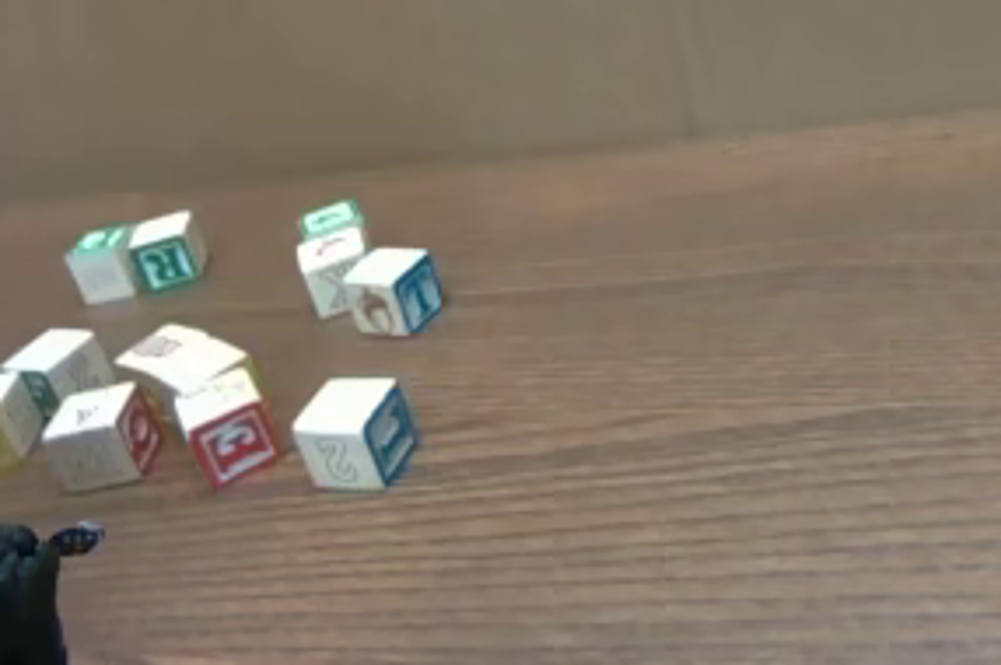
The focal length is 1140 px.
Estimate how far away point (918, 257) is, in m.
0.49
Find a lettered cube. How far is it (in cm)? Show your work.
Position in the image: (397, 299)
Edges: (348, 292), (439, 292)
Size in pixels = 439 - 348 = 91 px
Actual size ≈ 4.1 cm
Depth = focal length * actual size / size in pixels = 1140 * 4.1 / 91 = 51.4 cm
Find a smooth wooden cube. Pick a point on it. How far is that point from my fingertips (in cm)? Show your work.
Where the fingertips would meet: pixel (652, 591), depth ≈ 9.5 cm
Smooth wooden cube: pixel (99, 439), depth ≈ 45.0 cm
Ahead = object depth - fingertip depth = 45.0 - 9.5 = 35.5 cm
Right of the fingertips ≈ -22.1 cm
Down from the fingertips ≈ 7.1 cm
Distance = sqrt(ahead^2 + right^2 + down^2) = sqrt(35.5^2 + (-22.1)^2 + 7.1^2) = 42.4 cm
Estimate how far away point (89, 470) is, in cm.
45.6
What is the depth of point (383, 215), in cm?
65.0
